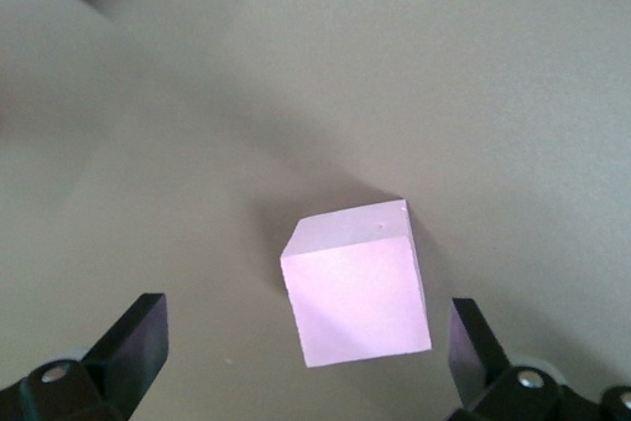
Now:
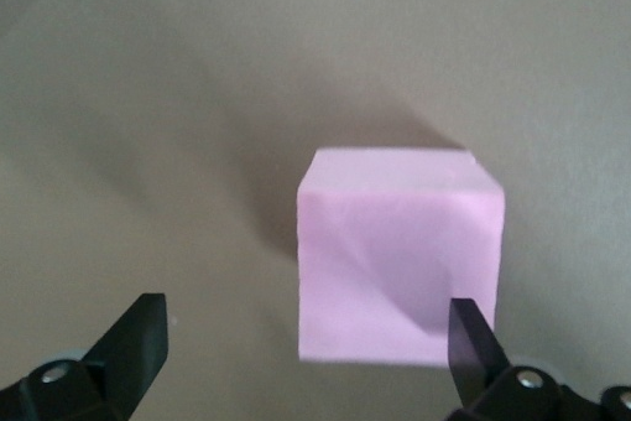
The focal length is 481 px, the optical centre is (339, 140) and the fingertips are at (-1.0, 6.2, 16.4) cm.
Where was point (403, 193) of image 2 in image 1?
[346, 247]
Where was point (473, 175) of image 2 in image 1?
[397, 221]
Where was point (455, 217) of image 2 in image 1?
[381, 255]
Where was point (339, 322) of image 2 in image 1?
[327, 340]
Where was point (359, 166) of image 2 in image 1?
[324, 229]
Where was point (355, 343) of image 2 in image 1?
[340, 352]
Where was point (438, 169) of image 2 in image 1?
[375, 221]
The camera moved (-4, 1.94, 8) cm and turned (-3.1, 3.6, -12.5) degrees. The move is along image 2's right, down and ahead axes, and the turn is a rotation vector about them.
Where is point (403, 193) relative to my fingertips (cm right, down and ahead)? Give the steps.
Same point in image 1: (346, 247)
Lens distortion: small
With the camera's turn undone = (346, 247) rotated by (3.1, -3.6, 12.5) degrees = (296, 216)
Shift in x = 296 - 403 = -107 px
Pixels from centre = 296 - 339 = -43 px
Depth = (focal length × move right - pixels from centre × move ahead) / shift = (481 × (-4) - (-43) × 8) / (-107) = (-1924 - (-344)) / (-107) = -1580 / (-107) = 14.8 cm
Right of the camera = (x - centre x) × depth / focal length = (403 - 339) × 14.8 / 481 = 2.0 cm
Down from the camera = (y - centre y) × depth / focal length = (193 - 140) × 14.8 / 481 = 1.6 cm
From the fingertips = (right, down, depth) - fingertips = (2.0, 1.6, 14.8) - (-1.0, 6.2, 16.4) = (3.0, -4.6, -1.6) cm
Between the fingers? no
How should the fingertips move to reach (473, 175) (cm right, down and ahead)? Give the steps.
Same point in image 1: (397, 221)
Lens distortion: small
With the camera's turn undone = (397, 221) rotated by (3.1, -3.6, 12.5) degrees = (351, 202)
Shift in x = 351 - 473 = -122 px
Pixels from centre = 351 - 339 = 12 px
Depth = (focal length × move right - pixels from centre × move ahead) / shift = (481 × (-4) - 12 × 8) / (-122) = (-1924 - 96) / (-122) = -2020 / (-122) = 16.6 cm
Right of the camera = (x - centre x) × depth / focal length = (473 - 339) × 16.6 / 481 = 4.6 cm
Down from the camera = (y - centre y) × depth / focal length = (175 - 140) × 16.6 / 481 = 1.2 cm
From the fingertips = (right, down, depth) - fingertips = (4.6, 1.2, 16.6) - (-1.0, 6.2, 16.4) = (5.6, -5.0, 0.2) cm
Between the fingers? no
